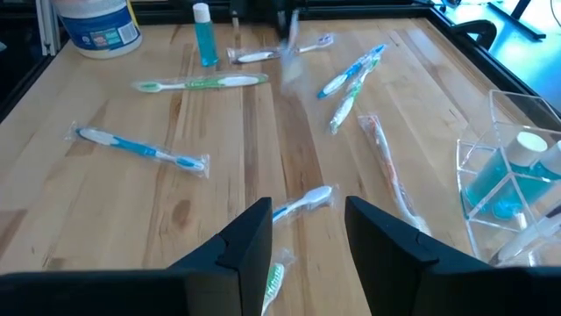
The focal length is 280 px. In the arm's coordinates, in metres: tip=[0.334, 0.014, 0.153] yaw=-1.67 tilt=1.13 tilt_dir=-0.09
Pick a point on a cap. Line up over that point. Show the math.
Cap: pixel (527, 146)
Where the gripper would land: below the picture
Error right in the picture ≈ 0.187 m
Error up in the picture ≈ 0.104 m
Picture right, in the arm's axes = (cos(yaw), sin(yaw)) = (cos(-1.67), sin(-1.67)) = (-0.099, -0.995)
Picture up, in the arm's axes = (-sin(yaw), cos(yaw)) = (0.995, -0.099)
Move = error right × picture right + error up × picture up = 0.187 × (-0.099, -0.995) + 0.104 × (0.995, -0.099) = (0.085, -0.196) m
New position = tip + move = (0.334, 0.014) + (0.085, -0.196) = (0.419, -0.182) m
Distance to move = √(0.085² + (-0.196)²) = 0.214 m
Already lined up (within 0.02 m)? 0.214 ≥ 0.02, so no
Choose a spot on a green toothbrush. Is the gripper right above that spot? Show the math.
Green toothbrush: pixel (232, 79)
Where the gripper would land: below the picture
Error right in the picture ≈ -0.095 m
Error up in the picture ≈ 0.324 m
Picture right, in the arm's axes = (cos(yaw), sin(yaw)) = (cos(-1.67), sin(-1.67)) = (-0.099, -0.995)
Picture up, in the arm's axes = (-sin(yaw), cos(yaw)) = (0.995, -0.099)
Move = error right × picture right + error up × picture up = -0.095 × (-0.099, -0.995) + 0.324 × (0.995, -0.099) = (0.332, 0.062) m
New position = tip + move = (0.334, 0.014) + (0.332, 0.062) = (0.666, 0.076) m
Distance to move = √(0.332² + 0.062²) = 0.338 m
Lined up (within 0.02 m)? 0.338 ≥ 0.02, so no
